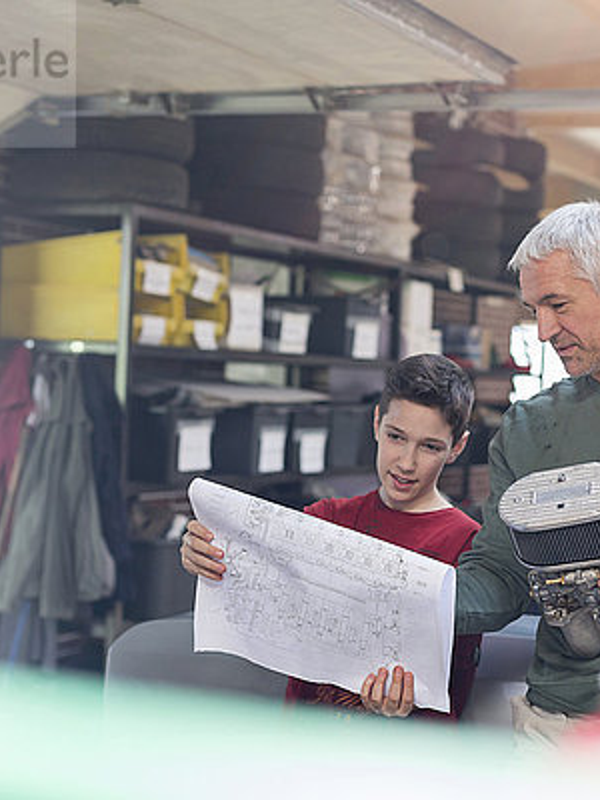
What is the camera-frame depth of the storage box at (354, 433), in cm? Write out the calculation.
Edges: (350, 404), (350, 472)
Actual size across the line of sight ≈ 32.1 cm
Apparent size = 472 − 404 = 68 px
Focal length ≈ 1230 px
Distance = focal length × actual size / apparent size = 1230 × 32.1 / 68 = 580.6 cm
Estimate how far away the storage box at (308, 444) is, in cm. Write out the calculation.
Edges: (311, 406), (305, 475)
Actual size across the line of sight ≈ 31.2 cm
Apparent size = √((311 − 305)² + (475 − 406)²) = 69 px
Distance = focal length × actual size / apparent size = 1230 × 31.2 / 69 = 556.2 cm
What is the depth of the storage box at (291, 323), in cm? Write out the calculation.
Edges: (288, 298), (288, 355)
Actual size across the line of sight ≈ 25.3 cm
Apparent size = 355 − 298 = 57 px
Distance = focal length × actual size / apparent size = 1230 × 25.3 / 57 = 545.9 cm
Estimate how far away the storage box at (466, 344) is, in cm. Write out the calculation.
Edges: (465, 324), (465, 368)
Actual size across the line of sight ≈ 24.8 cm
Apparent size = 368 − 324 = 44 px
Distance = focal length × actual size / apparent size = 1230 × 24.8 / 44 = 693.3 cm
